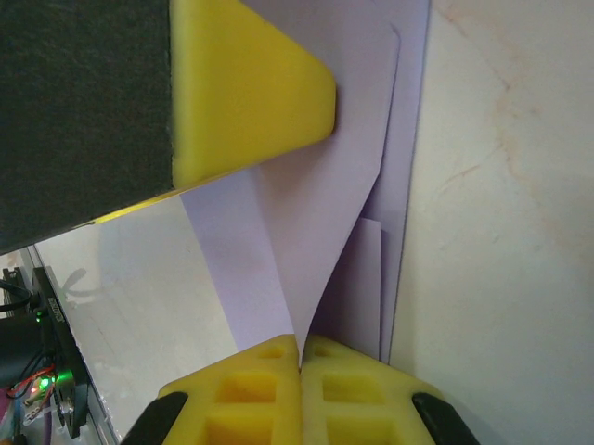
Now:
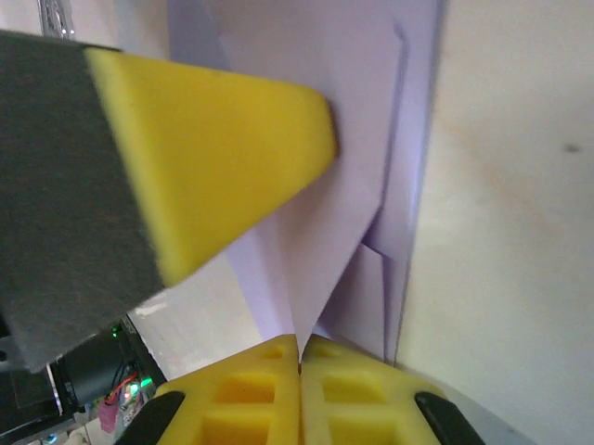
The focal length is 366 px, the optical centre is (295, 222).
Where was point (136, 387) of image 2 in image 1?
[48, 381]
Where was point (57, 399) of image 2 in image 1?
out of view
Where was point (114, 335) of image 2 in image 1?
[37, 319]
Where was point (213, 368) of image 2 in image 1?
on the gripper
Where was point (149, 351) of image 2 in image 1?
[77, 344]
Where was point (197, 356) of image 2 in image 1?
[143, 357]
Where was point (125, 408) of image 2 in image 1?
[29, 404]
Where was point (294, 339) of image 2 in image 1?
on the gripper
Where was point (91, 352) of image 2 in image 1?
[5, 335]
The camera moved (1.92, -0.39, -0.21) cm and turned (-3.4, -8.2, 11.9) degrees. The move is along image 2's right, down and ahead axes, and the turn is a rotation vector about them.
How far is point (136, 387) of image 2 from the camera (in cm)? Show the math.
Match in image 1: (48, 381)
Lens distortion: small
Without the rotation = (48, 381) rotated by (3.4, 8.2, -11.9) degrees = (154, 383)
Parallax in x = 154 - 136 = 18 px
Pixels from centre = 154 - 295 = -141 px
Depth = (focal length × move right - pixels from centre × move ahead) / parallax = (366 × 1.92 - (-141) × (-0.21)) / 18 = (702.72 - 29.61) / 18 = 673.11 / 18 = 37.4 cm
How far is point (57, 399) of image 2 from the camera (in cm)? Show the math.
Match in image 1: out of view, so can't triangulate
Depth by eye ≈ 32.9 cm
